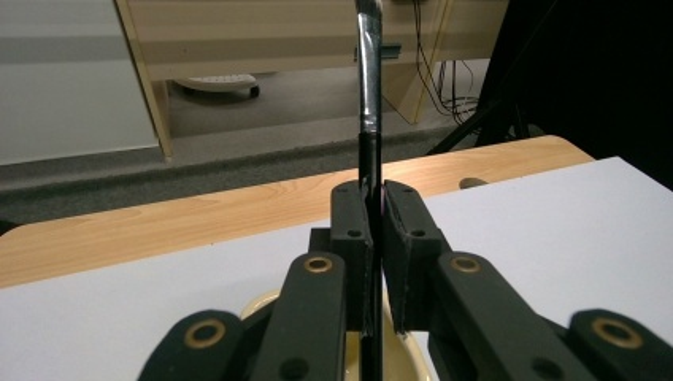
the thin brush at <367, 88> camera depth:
3.7 inches.
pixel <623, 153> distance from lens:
41.1 inches.
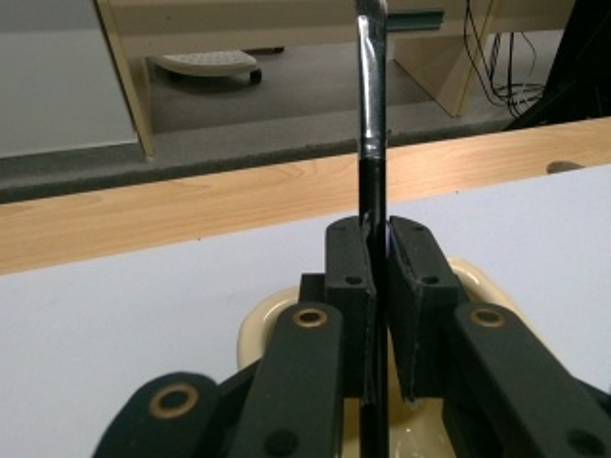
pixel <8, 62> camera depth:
41.8 inches.
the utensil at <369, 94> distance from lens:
3.6 inches.
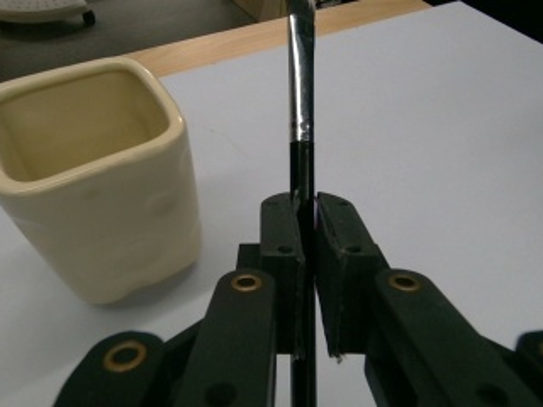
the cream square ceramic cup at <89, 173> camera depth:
5.6 inches.
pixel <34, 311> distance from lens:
8.3 inches.
